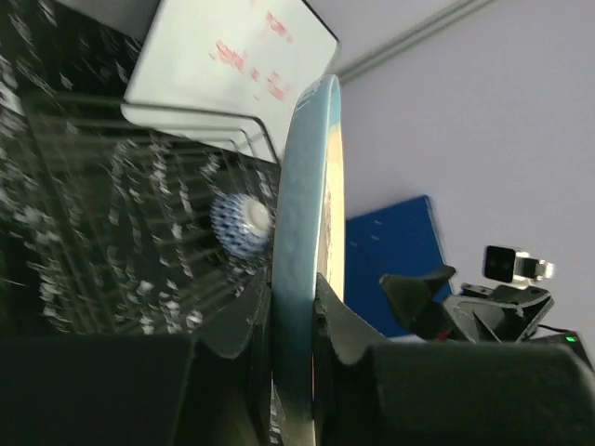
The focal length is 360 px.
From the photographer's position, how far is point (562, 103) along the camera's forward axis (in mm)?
694

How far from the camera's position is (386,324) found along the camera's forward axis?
802mm

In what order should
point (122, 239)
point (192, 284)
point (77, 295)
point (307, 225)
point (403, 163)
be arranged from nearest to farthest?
point (307, 225)
point (77, 295)
point (122, 239)
point (192, 284)
point (403, 163)

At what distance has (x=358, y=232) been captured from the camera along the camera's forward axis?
83.2 cm

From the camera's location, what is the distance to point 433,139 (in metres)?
0.81

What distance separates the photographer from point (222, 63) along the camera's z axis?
566 millimetres

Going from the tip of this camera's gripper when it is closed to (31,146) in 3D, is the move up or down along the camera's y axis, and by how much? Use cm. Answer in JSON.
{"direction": "up", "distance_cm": 11.0}

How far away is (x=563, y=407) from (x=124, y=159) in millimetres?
561

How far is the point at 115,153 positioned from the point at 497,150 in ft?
2.35

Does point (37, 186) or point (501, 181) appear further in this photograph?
point (501, 181)

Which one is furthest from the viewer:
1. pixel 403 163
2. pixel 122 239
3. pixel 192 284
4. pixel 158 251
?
pixel 403 163

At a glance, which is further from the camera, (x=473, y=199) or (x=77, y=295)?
(x=473, y=199)

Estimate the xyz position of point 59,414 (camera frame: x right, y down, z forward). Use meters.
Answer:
(-0.020, 0.015, 0.029)

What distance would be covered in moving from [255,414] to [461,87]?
0.86m

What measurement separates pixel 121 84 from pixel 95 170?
0.553 feet

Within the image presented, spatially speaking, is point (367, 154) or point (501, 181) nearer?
point (501, 181)

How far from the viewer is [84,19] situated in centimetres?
52.8

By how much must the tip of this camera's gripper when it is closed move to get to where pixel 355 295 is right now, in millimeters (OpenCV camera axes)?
(132, 140, 683)

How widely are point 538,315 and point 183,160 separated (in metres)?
0.54

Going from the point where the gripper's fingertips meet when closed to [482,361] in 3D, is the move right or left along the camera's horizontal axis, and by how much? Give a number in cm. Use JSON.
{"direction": "right", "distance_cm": 1.9}

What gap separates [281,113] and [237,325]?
0.72m

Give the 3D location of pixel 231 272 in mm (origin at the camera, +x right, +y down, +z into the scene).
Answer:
(-116, 79, 623)

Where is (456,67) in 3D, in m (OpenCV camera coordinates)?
(0.342, -0.346, 0.782)

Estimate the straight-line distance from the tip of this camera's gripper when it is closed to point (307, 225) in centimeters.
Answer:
4.3

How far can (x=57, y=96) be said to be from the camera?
0.45 metres

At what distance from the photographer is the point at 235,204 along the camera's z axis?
0.59 m

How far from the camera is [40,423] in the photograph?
0.095 feet
